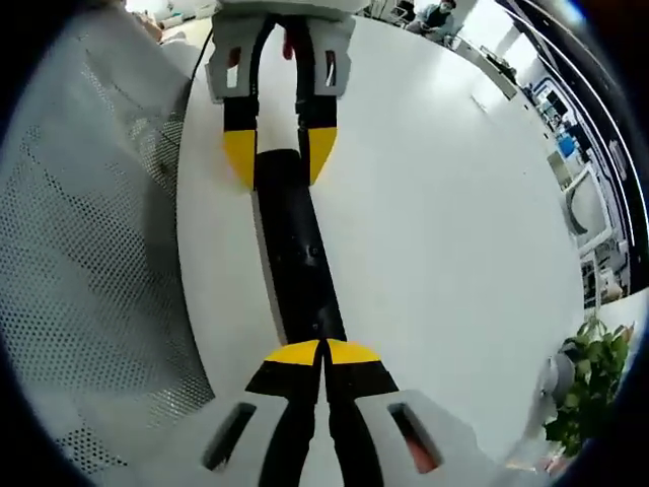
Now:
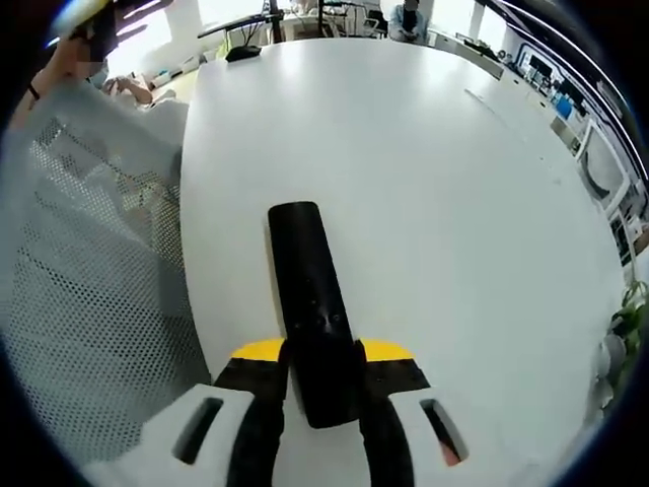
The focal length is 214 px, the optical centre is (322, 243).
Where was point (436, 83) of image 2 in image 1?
[444, 84]
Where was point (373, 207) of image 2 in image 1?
[360, 172]
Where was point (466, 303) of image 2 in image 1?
[428, 276]
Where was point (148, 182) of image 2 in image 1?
[151, 114]
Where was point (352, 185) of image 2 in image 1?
[345, 149]
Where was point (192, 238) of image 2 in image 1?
[187, 170]
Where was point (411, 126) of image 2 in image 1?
[410, 114]
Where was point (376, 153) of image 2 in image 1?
[373, 129]
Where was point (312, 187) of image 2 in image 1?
hidden
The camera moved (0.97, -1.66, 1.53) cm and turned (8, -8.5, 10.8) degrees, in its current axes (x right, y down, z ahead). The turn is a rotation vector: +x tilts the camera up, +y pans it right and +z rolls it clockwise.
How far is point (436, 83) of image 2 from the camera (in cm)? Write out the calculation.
In image 1: (444, 84)
Lens distortion: too large to triangulate
Depth by eye ≈ 30.8 cm
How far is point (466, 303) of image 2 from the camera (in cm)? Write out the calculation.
In image 1: (428, 276)
Lens distortion: too large to triangulate
Depth by eye ≈ 13.6 cm
